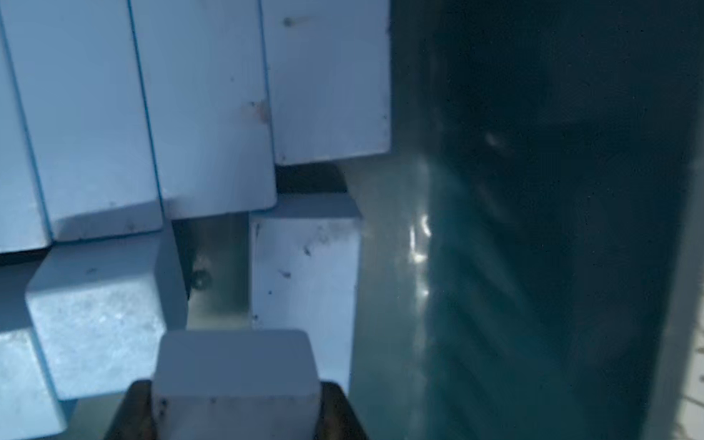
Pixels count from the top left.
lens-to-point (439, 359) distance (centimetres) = 16.6
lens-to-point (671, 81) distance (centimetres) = 7.5
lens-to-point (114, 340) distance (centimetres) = 10.7
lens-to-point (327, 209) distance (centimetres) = 12.8
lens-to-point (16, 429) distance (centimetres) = 11.1
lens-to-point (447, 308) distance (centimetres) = 15.7
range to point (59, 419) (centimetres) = 11.3
